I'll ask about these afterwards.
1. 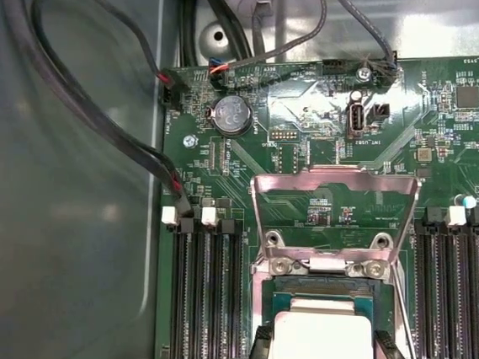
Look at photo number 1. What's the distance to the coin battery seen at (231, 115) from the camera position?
0.172 m from the camera.
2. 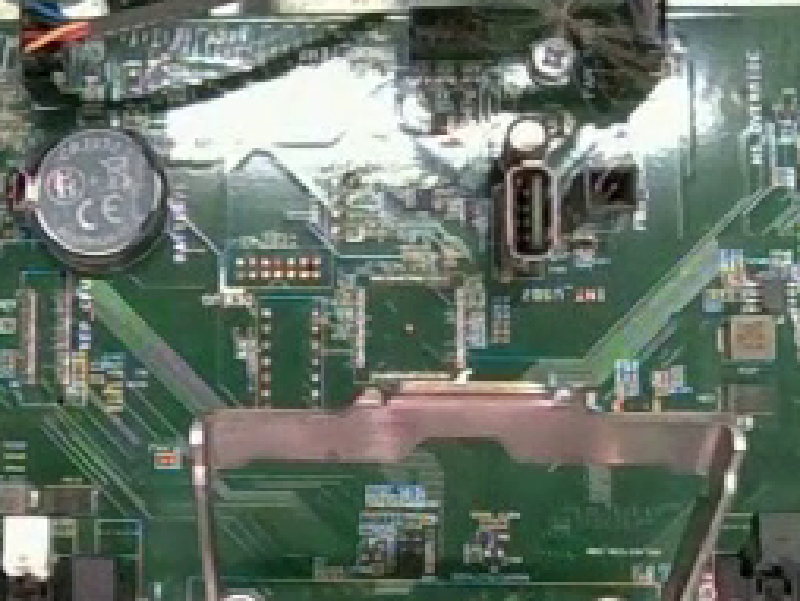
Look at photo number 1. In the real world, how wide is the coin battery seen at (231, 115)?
That'd be about 0.020 m.
